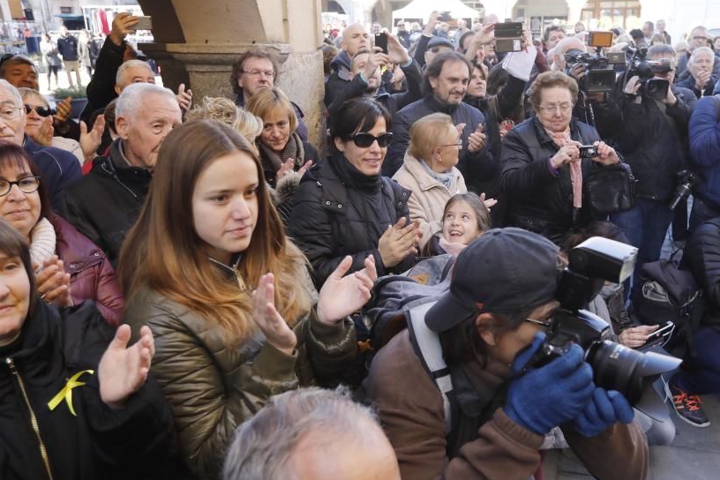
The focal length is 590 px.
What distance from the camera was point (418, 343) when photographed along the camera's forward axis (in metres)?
1.65

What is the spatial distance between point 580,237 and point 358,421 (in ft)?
8.42

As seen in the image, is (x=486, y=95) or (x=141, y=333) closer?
(x=141, y=333)

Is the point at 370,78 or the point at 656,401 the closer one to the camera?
the point at 656,401

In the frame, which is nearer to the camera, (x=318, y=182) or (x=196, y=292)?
(x=196, y=292)

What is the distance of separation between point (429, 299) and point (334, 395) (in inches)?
31.3

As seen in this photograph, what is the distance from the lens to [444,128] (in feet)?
11.2

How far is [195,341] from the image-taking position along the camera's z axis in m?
1.67

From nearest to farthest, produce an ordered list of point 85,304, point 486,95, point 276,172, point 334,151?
point 85,304, point 334,151, point 276,172, point 486,95

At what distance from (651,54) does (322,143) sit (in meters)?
3.64

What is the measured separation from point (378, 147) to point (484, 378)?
1.46 metres

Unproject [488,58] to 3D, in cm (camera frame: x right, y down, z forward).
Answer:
(174, -245, 803)

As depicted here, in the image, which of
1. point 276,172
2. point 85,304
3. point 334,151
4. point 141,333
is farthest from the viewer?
point 276,172

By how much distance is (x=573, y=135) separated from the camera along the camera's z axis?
12.9 feet

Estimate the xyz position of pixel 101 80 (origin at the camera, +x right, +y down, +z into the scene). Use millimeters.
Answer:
(-2033, -1250, 4779)

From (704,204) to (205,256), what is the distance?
4.23m

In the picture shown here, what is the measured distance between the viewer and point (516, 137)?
3.89 metres

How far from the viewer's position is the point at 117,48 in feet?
15.6

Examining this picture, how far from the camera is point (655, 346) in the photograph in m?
2.36

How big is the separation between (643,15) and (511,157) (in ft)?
114

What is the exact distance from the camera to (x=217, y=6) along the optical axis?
4.28m

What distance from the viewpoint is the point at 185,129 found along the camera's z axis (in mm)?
1855

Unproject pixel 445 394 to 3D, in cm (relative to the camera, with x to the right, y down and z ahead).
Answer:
(24, 43, 162)
